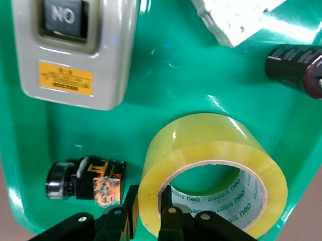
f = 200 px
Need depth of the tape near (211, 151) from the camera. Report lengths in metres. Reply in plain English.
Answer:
Relative to the camera, the tape near (211, 151) sits at a depth of 0.123 metres.
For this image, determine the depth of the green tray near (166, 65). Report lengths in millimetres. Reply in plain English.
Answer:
The camera is separated from the green tray near (166, 65) by 157 millimetres.
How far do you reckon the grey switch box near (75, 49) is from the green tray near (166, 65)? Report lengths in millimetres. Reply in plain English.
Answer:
Going straight from the grey switch box near (75, 49) to the green tray near (166, 65) covers 73 millimetres.
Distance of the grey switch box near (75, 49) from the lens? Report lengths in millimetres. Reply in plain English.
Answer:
Along the camera's viewing axis, the grey switch box near (75, 49) is 104 millimetres out.
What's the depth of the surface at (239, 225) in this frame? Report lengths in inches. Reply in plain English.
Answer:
Relative to the camera, the surface at (239, 225) sits at a depth of 6.3 inches.
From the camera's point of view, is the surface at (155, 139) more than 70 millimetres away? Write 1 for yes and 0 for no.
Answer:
1
